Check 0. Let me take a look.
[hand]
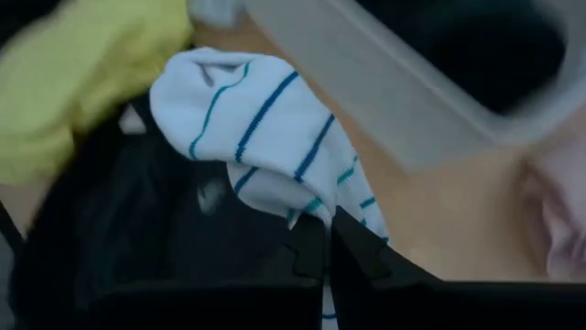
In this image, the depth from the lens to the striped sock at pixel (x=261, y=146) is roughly 86 mm.
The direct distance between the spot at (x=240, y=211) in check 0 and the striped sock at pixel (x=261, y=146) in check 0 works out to 283 mm.
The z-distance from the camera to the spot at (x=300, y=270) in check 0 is 61 mm.
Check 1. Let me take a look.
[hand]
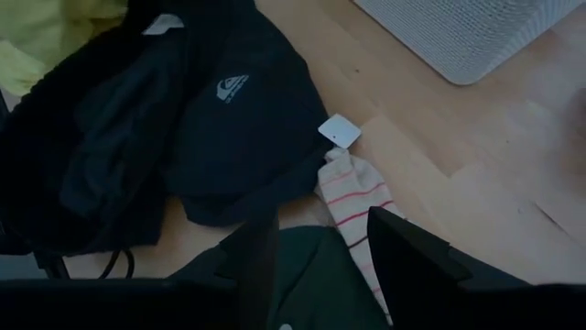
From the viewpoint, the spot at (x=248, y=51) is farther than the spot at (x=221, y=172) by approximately 45 mm.
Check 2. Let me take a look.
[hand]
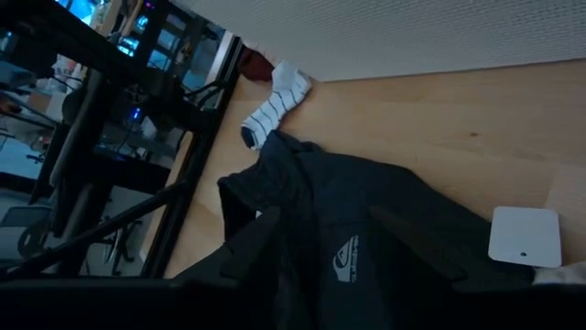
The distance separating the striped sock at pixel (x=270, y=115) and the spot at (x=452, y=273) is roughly 437 mm.
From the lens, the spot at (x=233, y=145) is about 569 mm away.
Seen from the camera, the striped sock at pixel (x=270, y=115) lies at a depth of 479 mm.
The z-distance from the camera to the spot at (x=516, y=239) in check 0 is 351 mm.
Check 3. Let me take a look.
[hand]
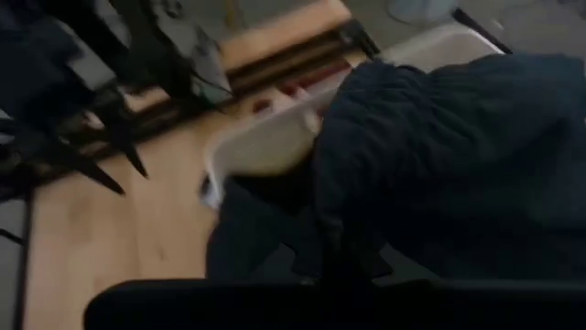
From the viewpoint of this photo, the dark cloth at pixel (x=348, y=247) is 73 mm away.
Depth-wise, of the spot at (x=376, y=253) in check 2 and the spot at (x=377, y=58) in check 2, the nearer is the spot at (x=376, y=253) in check 2.
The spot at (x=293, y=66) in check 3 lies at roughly 614 mm from the camera.
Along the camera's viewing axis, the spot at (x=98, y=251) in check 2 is 3413 mm out.
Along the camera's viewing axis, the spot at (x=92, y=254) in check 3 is 518 mm out.
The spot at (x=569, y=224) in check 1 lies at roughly 270 mm from the camera.
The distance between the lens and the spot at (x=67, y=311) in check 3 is 479 mm.
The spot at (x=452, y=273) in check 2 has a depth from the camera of 59 mm.
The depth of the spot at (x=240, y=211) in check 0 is 358 mm.
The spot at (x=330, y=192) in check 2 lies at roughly 309 mm from the camera.
